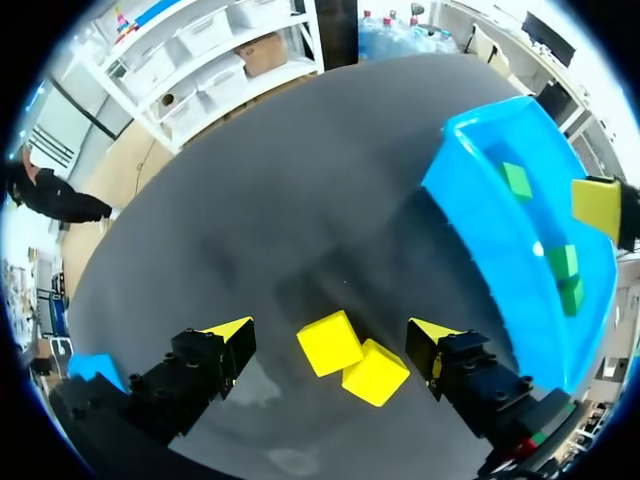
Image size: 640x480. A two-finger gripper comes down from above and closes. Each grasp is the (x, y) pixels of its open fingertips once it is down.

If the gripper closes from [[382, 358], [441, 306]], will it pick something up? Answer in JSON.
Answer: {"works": false, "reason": "finger_hits_object"}

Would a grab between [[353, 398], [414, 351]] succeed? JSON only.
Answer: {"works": true}

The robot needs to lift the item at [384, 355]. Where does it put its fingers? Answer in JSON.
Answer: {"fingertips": [[320, 380], [380, 321]]}

